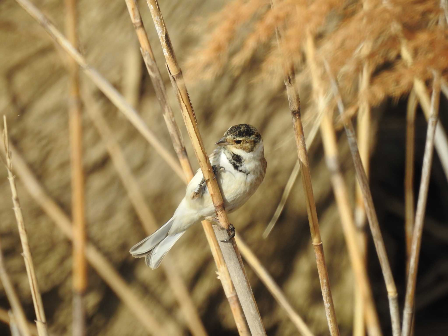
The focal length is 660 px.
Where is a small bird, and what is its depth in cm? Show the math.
Pixel: (196, 200)
Endpoints: (145, 262), (261, 138)
Apparent size = sqrt((261 - 145)**2 + (262 - 138)**2) = 170 px
True size ~ 12.5 cm
Depth = focal length * true size / apparent size = 660 * 12.5 / 170 = 48.5 cm
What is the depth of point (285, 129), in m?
0.657
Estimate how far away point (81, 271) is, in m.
0.342
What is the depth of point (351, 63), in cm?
45.6
